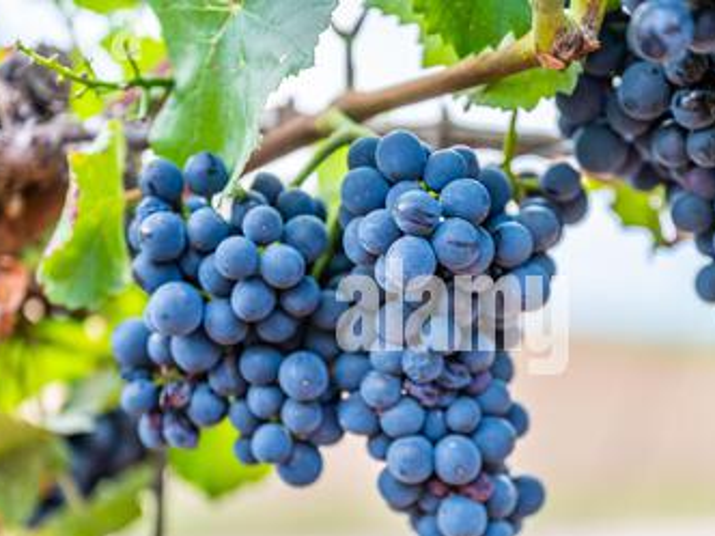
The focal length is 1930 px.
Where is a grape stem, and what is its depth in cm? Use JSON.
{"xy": [89, 78], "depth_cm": 72.4}
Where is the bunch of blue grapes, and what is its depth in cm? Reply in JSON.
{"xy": [446, 351], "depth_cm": 66.3}
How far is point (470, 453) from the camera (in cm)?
68.0
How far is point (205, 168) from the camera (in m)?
0.69
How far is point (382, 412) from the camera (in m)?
0.68
